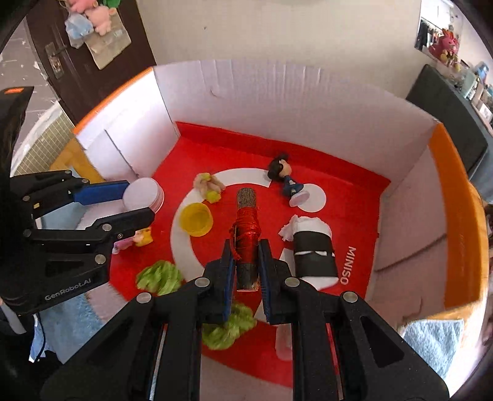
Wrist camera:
Which has fewer pixel columns between it and the image's right edge: the black-banded roll or the yellow cup?
(1) the black-banded roll (2) the yellow cup
Answer: 1
Which direction, left or right, must x grow across the image so that the yellow cup gets a smaller x than the black-banded roll?
(1) left (2) right
Answer: 2
